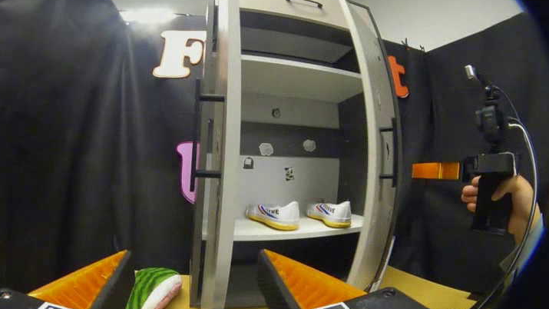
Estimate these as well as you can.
**Which one is more distant from the lens: the point at x=137, y=36 or the point at x=66, y=16? Tell me briefly.**
I'd go with the point at x=137, y=36.

**What's the depth to the point at x=31, y=35? Tell me briefly.**
About 11.8 inches.

**In this picture, how far from the camera is the point at x=153, y=104? Tell me briefly.**
38.2 inches from the camera.

**Which has more distance from the camera: the point at x=41, y=25 or the point at x=308, y=150? Tell me briefly.**
The point at x=308, y=150 is the more distant one.

